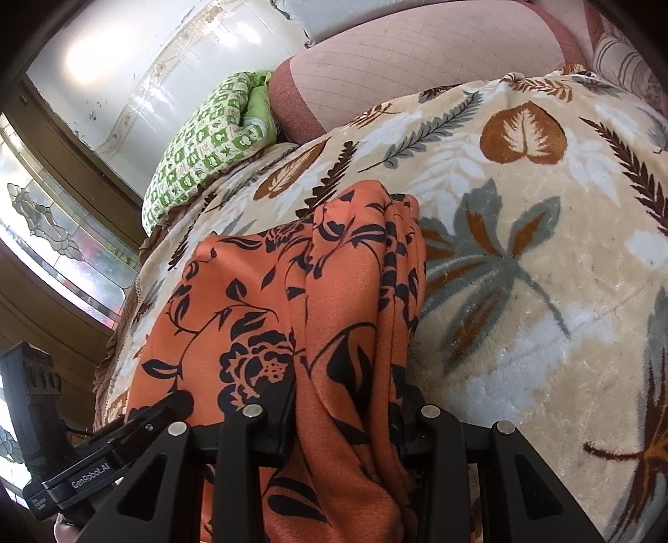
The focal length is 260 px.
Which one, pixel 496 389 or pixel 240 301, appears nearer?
pixel 496 389

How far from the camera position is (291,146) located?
1.663ft

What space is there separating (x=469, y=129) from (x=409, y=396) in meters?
0.300

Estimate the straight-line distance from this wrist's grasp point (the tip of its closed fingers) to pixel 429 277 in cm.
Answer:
8.4

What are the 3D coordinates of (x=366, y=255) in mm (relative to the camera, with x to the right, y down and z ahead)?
(12, -16, 107)

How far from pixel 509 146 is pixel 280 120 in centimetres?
49.4

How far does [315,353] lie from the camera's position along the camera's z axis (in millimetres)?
85

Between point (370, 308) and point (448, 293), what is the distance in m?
0.080

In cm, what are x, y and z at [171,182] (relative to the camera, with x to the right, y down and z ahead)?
(-42.4, -28.3, 50.4)

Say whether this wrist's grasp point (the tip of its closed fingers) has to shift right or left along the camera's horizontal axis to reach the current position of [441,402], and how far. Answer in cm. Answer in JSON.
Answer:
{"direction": "right", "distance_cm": 5.2}

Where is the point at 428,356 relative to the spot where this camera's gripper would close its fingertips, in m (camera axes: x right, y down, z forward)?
(0.049, -0.002, 0.005)

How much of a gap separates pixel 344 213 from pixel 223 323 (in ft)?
0.342

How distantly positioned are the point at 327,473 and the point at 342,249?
3.59 inches

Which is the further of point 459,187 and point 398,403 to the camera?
point 459,187

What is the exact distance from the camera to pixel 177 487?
4.2 cm

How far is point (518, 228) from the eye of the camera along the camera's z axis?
14.4cm

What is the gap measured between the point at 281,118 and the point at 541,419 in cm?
64.9

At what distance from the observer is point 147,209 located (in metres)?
0.563

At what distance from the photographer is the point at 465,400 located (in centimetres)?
10.9

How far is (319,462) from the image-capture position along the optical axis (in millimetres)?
67

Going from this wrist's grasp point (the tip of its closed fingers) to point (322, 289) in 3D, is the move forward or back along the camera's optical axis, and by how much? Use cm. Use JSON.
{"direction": "back", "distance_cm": 2.6}

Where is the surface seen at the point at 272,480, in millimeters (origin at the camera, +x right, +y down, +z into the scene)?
(-26, 73, 78)

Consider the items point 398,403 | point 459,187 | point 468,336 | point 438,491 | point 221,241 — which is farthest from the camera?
point 221,241

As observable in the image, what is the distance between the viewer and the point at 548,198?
5.52 inches

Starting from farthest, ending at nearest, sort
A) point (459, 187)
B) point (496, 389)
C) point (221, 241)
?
1. point (221, 241)
2. point (459, 187)
3. point (496, 389)

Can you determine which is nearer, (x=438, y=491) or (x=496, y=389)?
(x=438, y=491)

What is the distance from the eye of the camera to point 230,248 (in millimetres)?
209
